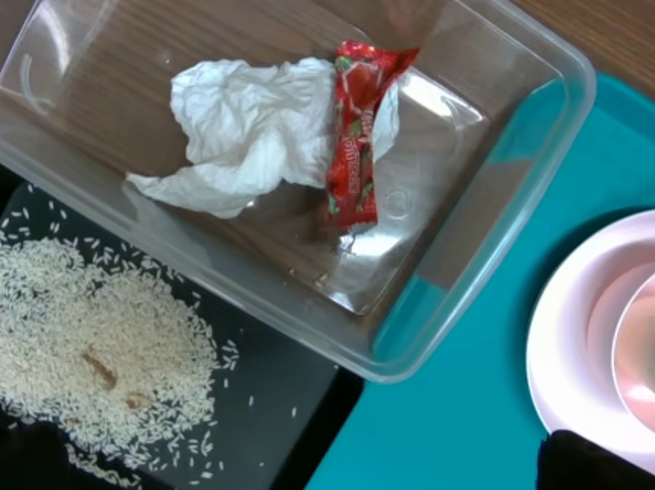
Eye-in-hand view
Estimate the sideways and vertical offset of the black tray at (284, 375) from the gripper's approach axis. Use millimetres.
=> Shift 15mm to the left and 140mm down.
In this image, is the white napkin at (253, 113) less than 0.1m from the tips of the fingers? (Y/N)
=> N
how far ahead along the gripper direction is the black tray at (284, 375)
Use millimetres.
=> That'd be 206mm.
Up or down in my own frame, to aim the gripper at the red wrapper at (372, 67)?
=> You'd move up.
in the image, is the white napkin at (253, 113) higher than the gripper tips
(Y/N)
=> Y.
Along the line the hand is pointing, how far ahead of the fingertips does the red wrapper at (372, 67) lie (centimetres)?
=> Roughly 25.3cm.
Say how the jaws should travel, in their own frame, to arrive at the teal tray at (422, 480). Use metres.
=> Go 0.084m to the right, 0.215m down and 0.182m forward.
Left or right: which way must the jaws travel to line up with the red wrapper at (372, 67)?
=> Right, judging by the image.
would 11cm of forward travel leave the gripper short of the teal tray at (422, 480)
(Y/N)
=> Y
